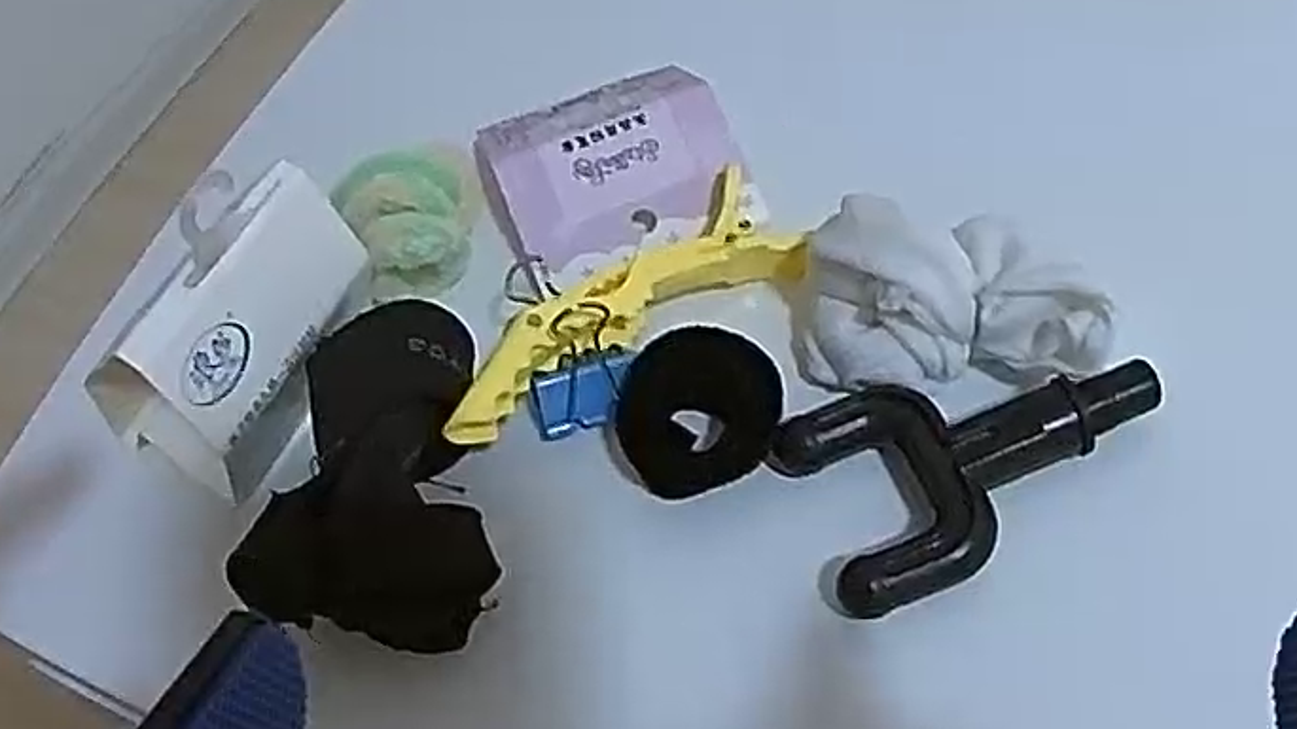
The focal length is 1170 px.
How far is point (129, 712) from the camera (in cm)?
23.6
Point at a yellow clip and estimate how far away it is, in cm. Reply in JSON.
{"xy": [608, 309], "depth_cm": 26.5}
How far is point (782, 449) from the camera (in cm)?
25.1
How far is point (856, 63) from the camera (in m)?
0.350
